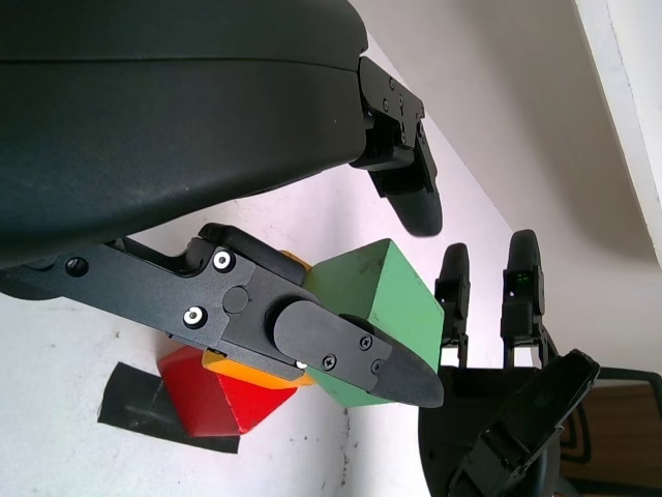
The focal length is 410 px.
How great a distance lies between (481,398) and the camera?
0.242 metres

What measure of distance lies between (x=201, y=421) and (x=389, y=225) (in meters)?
0.318

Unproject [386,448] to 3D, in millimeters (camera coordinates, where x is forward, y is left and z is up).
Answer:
(364, -51, -184)

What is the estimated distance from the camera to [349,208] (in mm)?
413

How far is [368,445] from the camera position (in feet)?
1.133

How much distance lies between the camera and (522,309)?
24.5 centimetres

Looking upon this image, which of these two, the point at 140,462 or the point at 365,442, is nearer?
the point at 140,462

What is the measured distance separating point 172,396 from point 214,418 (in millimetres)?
31

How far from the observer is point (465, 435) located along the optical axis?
0.241m

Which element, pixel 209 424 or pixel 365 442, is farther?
pixel 365 442

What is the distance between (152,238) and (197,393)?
0.295 ft

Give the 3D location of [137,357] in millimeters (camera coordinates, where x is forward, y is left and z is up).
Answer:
(213, 102, -60)

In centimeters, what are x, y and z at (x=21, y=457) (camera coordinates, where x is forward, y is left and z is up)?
(16.9, 12.9, -8.9)

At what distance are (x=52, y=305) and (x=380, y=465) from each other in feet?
0.946

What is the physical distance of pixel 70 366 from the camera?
19.1 cm

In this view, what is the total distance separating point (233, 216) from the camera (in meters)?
0.284

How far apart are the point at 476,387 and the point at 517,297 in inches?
2.42

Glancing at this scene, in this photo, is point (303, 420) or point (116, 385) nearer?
point (116, 385)

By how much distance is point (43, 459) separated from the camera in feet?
0.572

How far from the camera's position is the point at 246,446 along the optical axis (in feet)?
0.831

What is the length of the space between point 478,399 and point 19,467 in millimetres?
231
